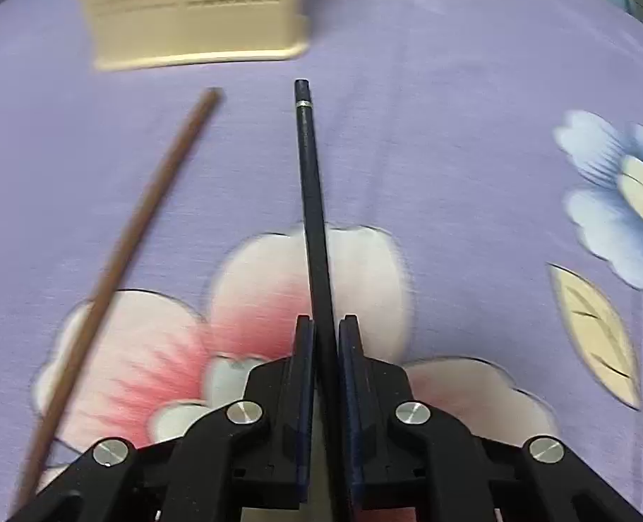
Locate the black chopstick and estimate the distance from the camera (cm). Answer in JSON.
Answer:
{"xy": [314, 216], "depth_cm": 15.8}

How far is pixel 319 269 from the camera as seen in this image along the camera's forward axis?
0.147m

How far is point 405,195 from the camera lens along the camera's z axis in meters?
0.169

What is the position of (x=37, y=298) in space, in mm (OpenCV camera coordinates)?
(-107, 17, 138)

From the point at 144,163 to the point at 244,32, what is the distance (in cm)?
9.8

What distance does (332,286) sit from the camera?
14.5 cm

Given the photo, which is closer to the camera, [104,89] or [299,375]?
[299,375]

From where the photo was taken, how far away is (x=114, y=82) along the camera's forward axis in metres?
0.219

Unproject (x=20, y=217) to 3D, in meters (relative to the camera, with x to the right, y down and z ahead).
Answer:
(-0.135, -0.016, 0.160)

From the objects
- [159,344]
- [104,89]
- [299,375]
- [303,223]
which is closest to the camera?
[299,375]

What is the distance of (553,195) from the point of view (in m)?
0.170

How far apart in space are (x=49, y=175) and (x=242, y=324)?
4.97 inches

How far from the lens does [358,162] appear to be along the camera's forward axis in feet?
0.588

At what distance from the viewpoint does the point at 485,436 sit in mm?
115

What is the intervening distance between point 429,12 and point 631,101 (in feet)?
0.517

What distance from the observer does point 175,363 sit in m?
0.128

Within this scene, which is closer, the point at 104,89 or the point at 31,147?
the point at 31,147

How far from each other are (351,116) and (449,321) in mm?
110
